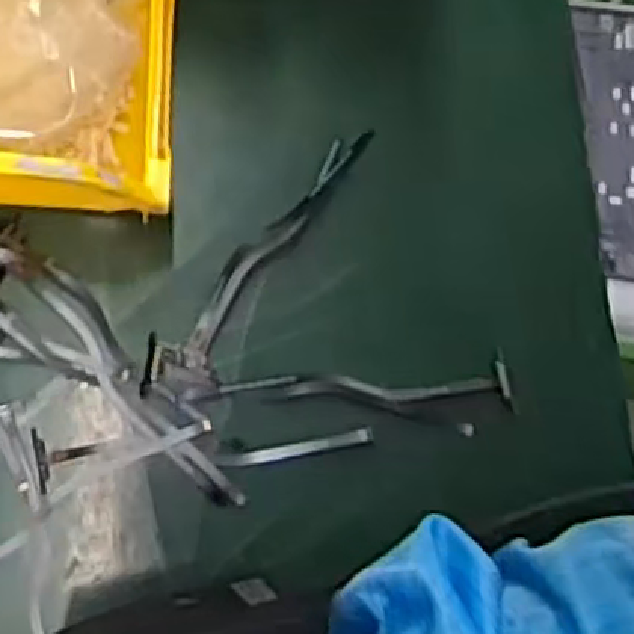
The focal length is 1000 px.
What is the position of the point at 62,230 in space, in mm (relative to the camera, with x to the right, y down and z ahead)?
(-91, -30, 347)

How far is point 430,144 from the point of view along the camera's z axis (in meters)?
0.38

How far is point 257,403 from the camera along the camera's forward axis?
1.140ft

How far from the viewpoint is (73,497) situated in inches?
13.14

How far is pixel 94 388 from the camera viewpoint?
33.9cm

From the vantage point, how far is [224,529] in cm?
34.2

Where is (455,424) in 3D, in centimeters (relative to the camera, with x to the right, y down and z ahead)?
(4.5, 3.4, 36.0)

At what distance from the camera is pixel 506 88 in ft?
1.24

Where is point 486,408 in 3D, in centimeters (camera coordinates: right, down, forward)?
(5.5, 2.9, 36.2)

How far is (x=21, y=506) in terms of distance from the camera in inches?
13.01

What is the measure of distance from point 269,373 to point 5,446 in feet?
0.30

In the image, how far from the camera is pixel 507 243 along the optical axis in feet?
1.22

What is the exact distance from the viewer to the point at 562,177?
379 mm

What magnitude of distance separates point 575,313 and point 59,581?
19.9 centimetres

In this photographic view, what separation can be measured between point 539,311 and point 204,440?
12.6 centimetres

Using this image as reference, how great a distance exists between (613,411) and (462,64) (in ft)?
0.43

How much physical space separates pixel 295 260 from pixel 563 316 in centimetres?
9.6

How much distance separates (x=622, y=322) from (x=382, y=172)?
0.59 metres
